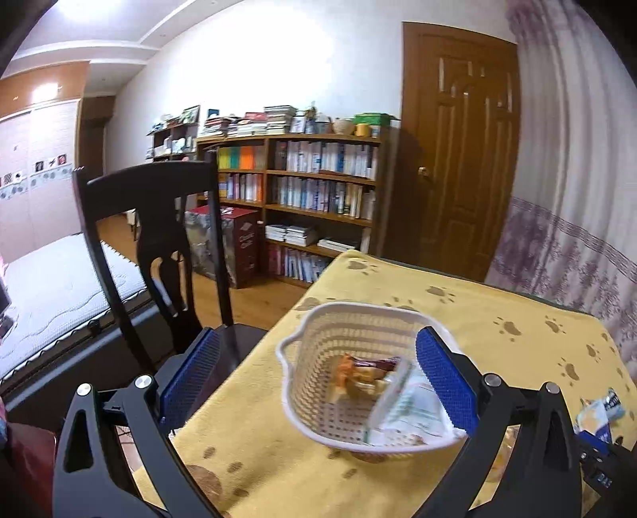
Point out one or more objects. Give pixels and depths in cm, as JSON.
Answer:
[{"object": "white perforated basket", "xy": [319, 379], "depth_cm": 24.7}, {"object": "dark wooden chair", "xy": [159, 247], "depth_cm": 50.9}, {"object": "orange snack", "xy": [350, 375], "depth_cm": 21.1}, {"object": "white-green packet", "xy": [406, 411], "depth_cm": 16.8}]

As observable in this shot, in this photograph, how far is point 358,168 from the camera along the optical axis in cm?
145.3

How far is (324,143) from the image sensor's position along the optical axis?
1.485 metres

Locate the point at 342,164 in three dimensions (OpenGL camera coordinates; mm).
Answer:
(168, 624, -1487)

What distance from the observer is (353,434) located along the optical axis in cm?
19.4

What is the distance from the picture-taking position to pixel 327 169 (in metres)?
1.538

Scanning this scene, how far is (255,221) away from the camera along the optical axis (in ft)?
5.827

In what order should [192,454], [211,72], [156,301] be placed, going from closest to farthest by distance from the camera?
[192,454], [156,301], [211,72]

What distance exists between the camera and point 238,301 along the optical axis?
1643 mm

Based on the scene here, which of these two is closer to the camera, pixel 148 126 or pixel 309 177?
pixel 309 177

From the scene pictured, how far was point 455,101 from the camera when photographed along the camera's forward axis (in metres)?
1.158

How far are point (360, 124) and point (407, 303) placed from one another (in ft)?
4.172

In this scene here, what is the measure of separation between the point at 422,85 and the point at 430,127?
0.308 metres

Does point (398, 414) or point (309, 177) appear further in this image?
point (309, 177)

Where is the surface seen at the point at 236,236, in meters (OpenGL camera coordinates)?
(-0.552, 0.176, -1.631)

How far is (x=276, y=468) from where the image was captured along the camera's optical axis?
15.3 centimetres

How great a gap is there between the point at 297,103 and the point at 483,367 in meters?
1.931

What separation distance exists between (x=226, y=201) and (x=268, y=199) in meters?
0.443
